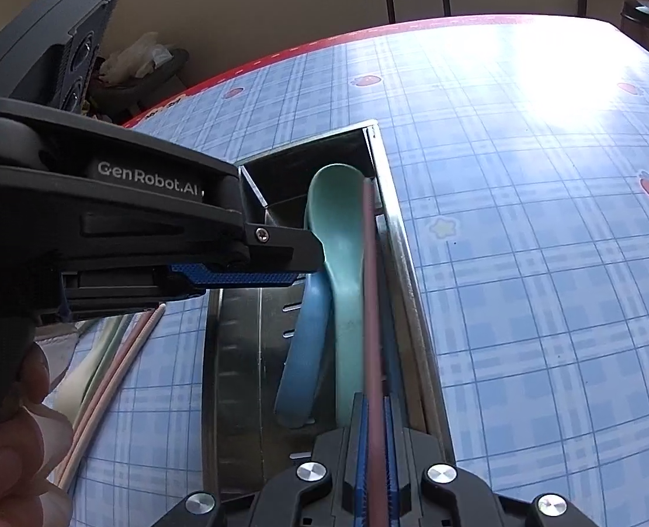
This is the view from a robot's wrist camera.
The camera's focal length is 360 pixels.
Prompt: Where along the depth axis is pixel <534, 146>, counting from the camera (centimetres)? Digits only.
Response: 21.4

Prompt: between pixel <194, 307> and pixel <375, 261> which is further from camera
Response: pixel <194, 307>

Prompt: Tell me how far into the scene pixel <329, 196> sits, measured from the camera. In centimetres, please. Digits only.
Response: 19.6

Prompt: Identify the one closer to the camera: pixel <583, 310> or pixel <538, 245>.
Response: pixel <583, 310>

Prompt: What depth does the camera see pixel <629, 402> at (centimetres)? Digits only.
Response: 11.0

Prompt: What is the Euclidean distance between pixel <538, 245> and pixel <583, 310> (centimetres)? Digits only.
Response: 4.4

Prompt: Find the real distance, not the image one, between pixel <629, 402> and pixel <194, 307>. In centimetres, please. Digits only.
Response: 25.2

